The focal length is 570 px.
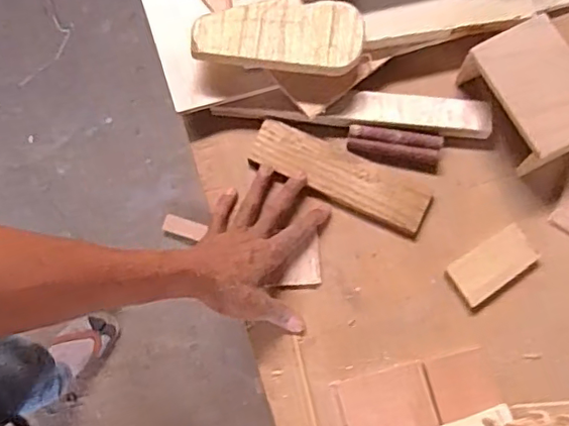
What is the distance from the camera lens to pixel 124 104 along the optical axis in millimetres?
1465

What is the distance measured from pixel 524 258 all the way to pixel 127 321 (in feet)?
3.263

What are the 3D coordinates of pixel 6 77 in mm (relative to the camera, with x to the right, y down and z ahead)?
(-708, -344, 1494)

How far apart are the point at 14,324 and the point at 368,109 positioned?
0.394 meters

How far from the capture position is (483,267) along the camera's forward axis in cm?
56.7

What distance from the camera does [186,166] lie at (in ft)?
4.613

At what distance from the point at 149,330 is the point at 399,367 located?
0.906 meters

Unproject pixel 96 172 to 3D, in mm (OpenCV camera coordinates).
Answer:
(-459, -98, 1417)

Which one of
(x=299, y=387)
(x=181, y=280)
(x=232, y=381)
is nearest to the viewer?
(x=181, y=280)

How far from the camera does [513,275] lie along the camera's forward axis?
0.562m

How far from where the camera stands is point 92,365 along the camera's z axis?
4.273ft

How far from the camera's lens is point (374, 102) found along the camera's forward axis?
60.6 cm

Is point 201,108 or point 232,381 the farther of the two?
point 232,381

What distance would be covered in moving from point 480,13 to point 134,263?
441 mm

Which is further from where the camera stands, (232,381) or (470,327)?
(232,381)

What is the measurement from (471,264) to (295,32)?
0.294m

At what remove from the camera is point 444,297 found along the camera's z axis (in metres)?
0.565

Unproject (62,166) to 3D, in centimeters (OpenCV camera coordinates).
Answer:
(-54.5, -11.3, 142.4)

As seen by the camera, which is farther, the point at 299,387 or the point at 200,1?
the point at 200,1

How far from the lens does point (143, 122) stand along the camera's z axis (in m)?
1.446

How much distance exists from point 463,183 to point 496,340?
0.541ft

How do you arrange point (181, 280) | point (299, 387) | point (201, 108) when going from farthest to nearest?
point (201, 108) → point (299, 387) → point (181, 280)

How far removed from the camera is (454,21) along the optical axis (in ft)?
1.985
